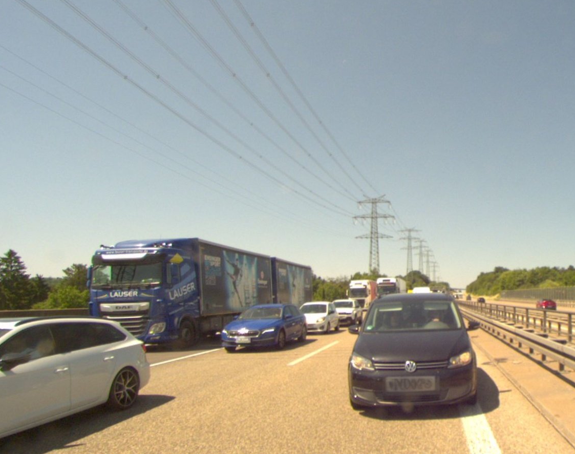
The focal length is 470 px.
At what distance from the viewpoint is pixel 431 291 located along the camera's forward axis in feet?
146

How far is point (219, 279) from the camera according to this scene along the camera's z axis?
20.2 m

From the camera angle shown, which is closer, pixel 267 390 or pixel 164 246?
pixel 267 390

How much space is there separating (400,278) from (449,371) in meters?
49.9

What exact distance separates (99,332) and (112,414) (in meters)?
1.22

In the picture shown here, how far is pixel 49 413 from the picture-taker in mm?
6253

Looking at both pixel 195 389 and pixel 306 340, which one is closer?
pixel 195 389

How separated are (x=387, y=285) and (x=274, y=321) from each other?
37697 millimetres

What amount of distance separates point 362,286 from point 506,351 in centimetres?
4657

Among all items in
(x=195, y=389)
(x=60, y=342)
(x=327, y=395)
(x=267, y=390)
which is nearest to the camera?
(x=60, y=342)

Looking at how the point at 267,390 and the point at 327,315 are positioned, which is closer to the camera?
the point at 267,390

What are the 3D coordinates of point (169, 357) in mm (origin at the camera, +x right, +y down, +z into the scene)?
(-3396, 4021, 15466)

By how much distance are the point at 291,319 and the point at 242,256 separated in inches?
280

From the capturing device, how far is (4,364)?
645 cm

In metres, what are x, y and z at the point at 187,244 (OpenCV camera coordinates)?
(-3.27, 0.71, 18.45)

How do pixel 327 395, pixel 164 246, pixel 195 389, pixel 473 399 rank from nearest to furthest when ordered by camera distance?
pixel 473 399
pixel 327 395
pixel 195 389
pixel 164 246

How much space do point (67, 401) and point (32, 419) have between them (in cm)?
53

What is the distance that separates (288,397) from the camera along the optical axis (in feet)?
26.5

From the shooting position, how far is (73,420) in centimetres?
659

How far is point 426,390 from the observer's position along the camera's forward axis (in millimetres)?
5222

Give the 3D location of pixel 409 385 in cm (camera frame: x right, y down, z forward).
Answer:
(142, 186, 525)

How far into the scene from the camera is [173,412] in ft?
25.3

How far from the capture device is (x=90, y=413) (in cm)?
688
